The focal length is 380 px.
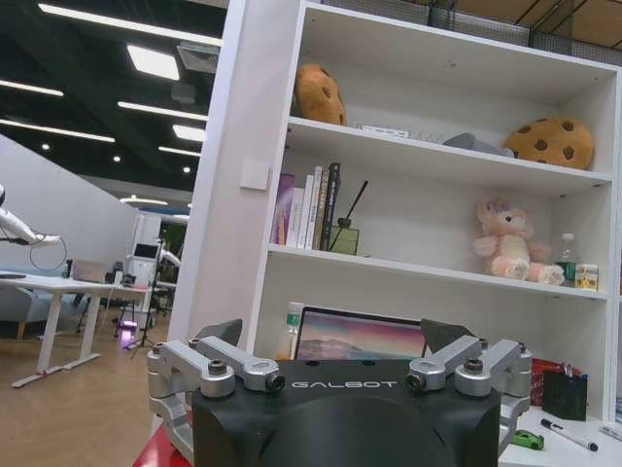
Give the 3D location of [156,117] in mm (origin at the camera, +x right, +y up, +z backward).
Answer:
(-2837, 2231, -6990)

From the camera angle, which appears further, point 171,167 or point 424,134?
point 171,167

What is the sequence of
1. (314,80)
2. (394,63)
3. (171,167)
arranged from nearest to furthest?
(314,80), (394,63), (171,167)

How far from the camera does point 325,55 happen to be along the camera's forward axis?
1.278 metres

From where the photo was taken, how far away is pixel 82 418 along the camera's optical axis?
7.829 feet

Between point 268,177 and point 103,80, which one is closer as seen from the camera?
point 268,177

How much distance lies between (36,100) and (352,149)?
7.339 metres

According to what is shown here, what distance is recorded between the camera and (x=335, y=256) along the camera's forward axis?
1003 millimetres

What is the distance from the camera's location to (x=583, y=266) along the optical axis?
3.651ft

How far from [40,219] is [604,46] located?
5615 millimetres

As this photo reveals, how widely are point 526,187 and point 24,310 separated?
4641mm

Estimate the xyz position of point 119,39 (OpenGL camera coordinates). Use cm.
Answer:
(-243.2, 251.9, -480.0)

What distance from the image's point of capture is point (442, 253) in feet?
4.210

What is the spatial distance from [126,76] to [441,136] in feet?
20.301

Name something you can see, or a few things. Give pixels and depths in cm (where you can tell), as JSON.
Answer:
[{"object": "laptop", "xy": [359, 336]}, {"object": "black pen", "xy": [570, 436], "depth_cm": 82.7}, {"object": "green car", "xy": [527, 441], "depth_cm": 73.7}]

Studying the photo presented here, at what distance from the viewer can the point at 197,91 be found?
6124 mm

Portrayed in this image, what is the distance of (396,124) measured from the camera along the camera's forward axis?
4.320 ft

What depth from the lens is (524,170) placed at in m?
1.116
